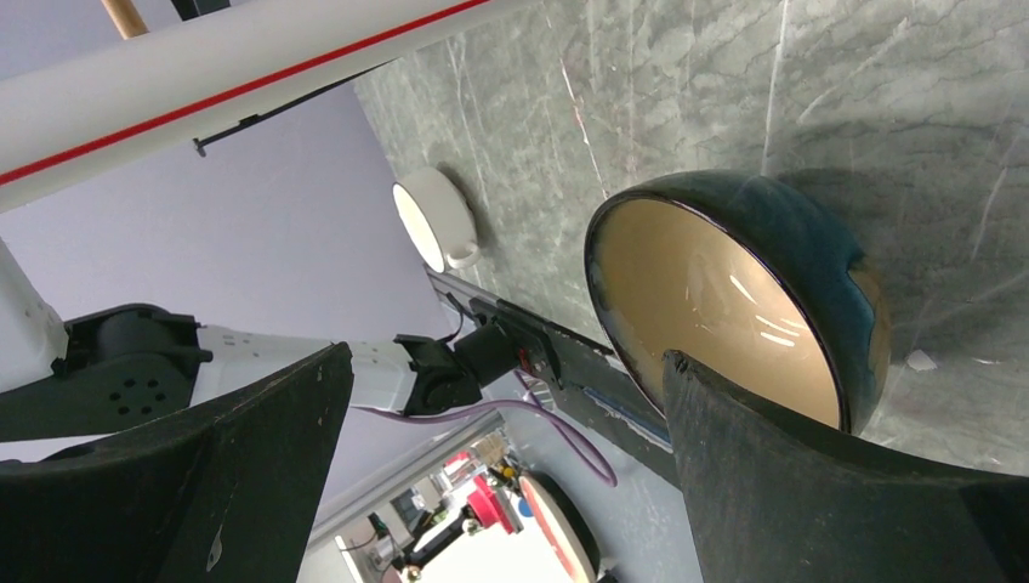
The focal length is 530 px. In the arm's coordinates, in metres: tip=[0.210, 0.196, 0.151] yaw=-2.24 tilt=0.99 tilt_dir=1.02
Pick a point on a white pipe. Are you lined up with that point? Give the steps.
White pipe: pixel (161, 90)
Where the gripper would land, going straight down: (824, 168)
Gap right in the image: about -0.076 m
Gap up in the image: about 0.060 m
Image right, in the arm's axes = (cos(yaw), sin(yaw)) = (cos(-2.24), sin(-2.24)) = (-0.620, -0.784)
Image up, in the arm's axes = (-sin(yaw), cos(yaw)) = (0.784, -0.620)
Move = gap right * image right + gap up * image up = -0.076 * (-0.620, -0.784) + 0.060 * (0.784, -0.620) = (0.094, 0.022) m
New position = tip + move = (0.210, 0.196) + (0.094, 0.022) = (0.304, 0.218) m
Length of the move = sqrt(0.094^2 + 0.022^2) = 0.097 m
Lined up (within 0.02 m)? 0.097 >= 0.02, so no
